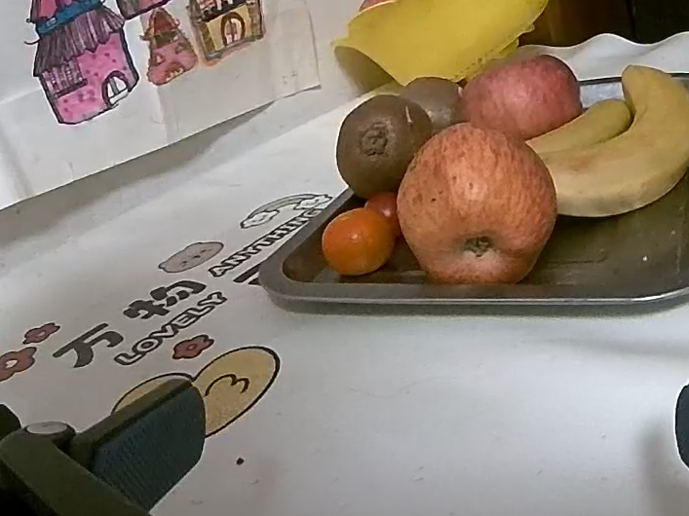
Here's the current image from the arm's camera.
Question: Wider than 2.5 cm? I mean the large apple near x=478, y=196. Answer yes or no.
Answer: Yes.

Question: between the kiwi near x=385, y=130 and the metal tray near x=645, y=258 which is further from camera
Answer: The more distant is the kiwi.

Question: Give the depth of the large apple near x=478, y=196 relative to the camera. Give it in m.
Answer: About 0.271 m.

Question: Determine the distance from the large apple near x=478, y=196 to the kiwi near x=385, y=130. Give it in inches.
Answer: 4.3 in

